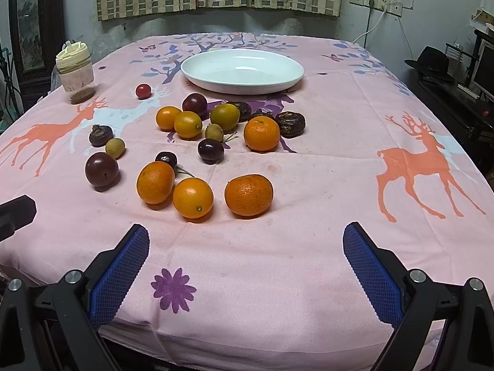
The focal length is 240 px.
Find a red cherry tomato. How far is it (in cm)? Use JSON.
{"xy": [144, 91], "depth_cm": 42.2}
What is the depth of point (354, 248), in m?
0.096
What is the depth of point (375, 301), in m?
0.069
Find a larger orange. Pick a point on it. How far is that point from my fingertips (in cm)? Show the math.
Where the fingertips would meet: at (249, 224), depth ≈ 12.9 cm
Larger orange: at (262, 133), depth ≈ 28.8 cm
Forward = object depth - fingertip depth = 28.8 - 12.9 = 15.9 cm
Right of the fingertips ≈ 1.7 cm
Down from the fingertips ≈ -6.5 cm
Straight-line distance = sqrt(forward^2 + right^2 + down^2) = sqrt(15.9^2 + 1.7^2 + (-6.5)^2) = 17.3 cm
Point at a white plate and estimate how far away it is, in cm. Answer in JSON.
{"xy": [225, 71], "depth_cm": 52.3}
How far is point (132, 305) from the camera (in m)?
0.137
